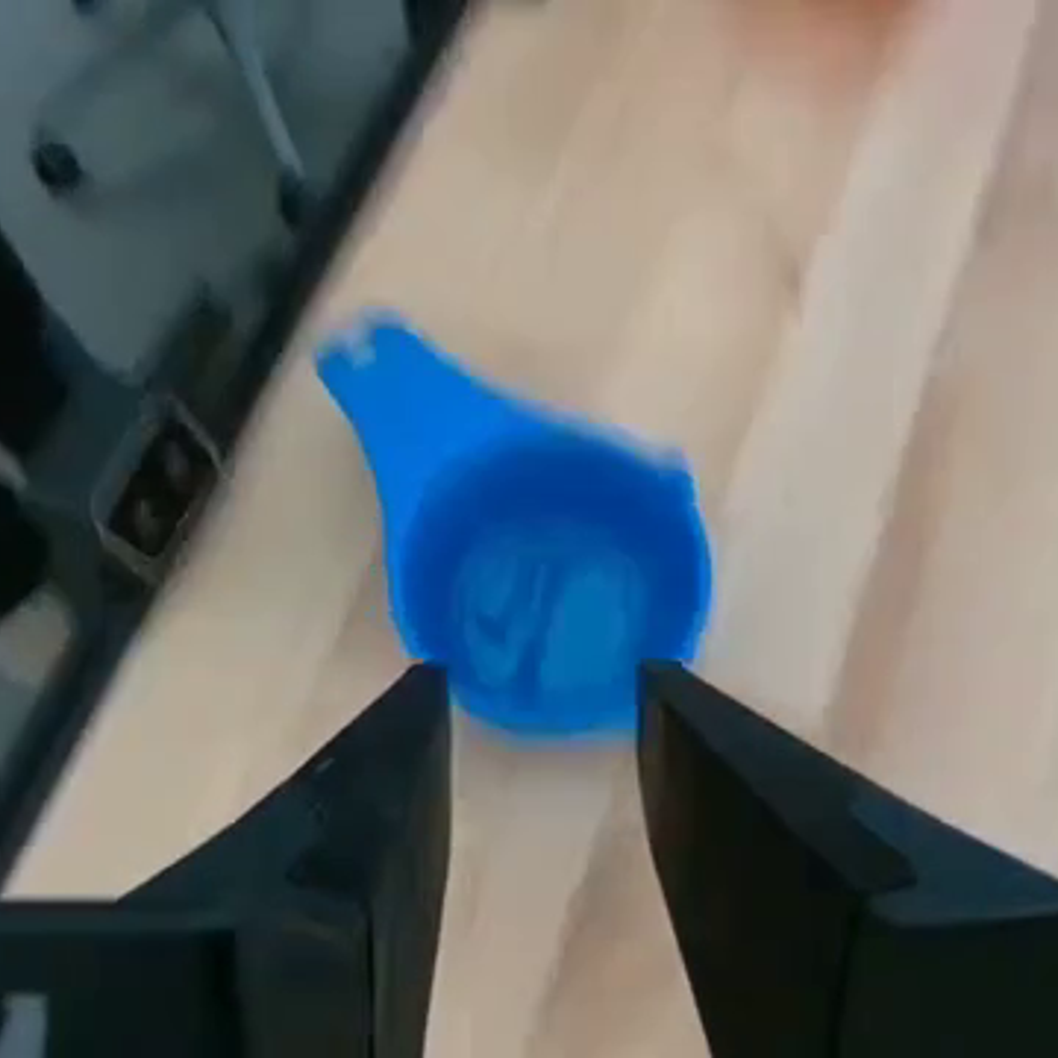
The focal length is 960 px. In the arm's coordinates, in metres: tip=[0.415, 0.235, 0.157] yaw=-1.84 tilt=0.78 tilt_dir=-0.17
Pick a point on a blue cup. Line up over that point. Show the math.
Blue cup: at (545, 530)
Where the gripper would land: (559, 846)
Error right in the picture ≈ 0.000 m
Error up in the picture ≈ 0.088 m
Picture right, in the arm's axes = (cos(yaw), sin(yaw)) = (cos(-1.84), sin(-1.84)) = (-0.266, -0.964)
Picture up, in the arm's axes = (-sin(yaw), cos(yaw)) = (0.964, -0.266)
Move = error right × picture right + error up × picture up = 0.000 × (-0.266, -0.964) + 0.088 × (0.964, -0.266) = (0.085, -0.023) m
Target = tip + move = (0.415, 0.235) + (0.085, -0.023) = (0.500, 0.212) m
Length of the move = √(0.085² + (-0.023)²) = 0.088 m
Lined up before the move (within 0.02 m)? 0.088 ≥ 0.02, so no
